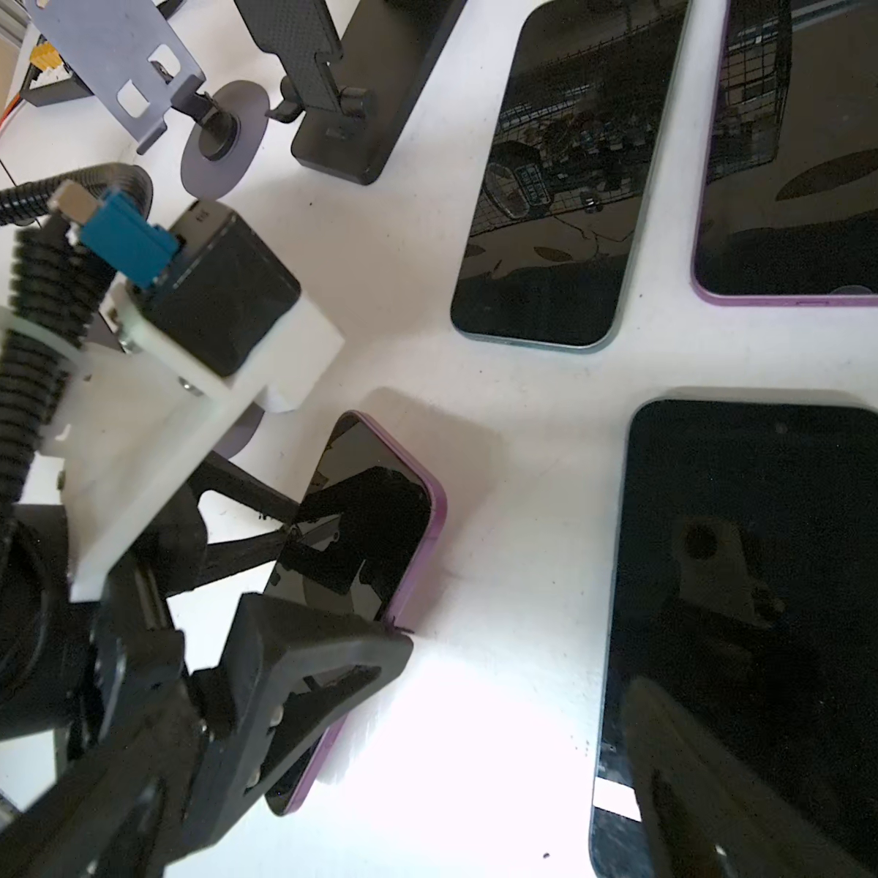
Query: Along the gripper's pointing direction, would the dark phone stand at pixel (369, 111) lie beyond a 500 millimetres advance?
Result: no
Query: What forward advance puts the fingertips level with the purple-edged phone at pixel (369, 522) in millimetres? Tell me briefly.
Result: 90 millimetres ahead.
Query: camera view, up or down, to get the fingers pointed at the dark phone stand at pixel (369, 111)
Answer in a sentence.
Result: Go up to aim at the dark phone stand at pixel (369, 111).
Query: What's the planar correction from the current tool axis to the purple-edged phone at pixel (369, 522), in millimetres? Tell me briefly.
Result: Go 13 millimetres left and 27 millimetres down.
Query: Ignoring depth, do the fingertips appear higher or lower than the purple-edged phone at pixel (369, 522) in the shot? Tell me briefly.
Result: In the shot, the fingertips appear lower than the purple-edged phone at pixel (369, 522).
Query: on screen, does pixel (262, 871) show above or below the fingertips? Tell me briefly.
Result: Pixel (262, 871) appears below the fingertips in the picture.
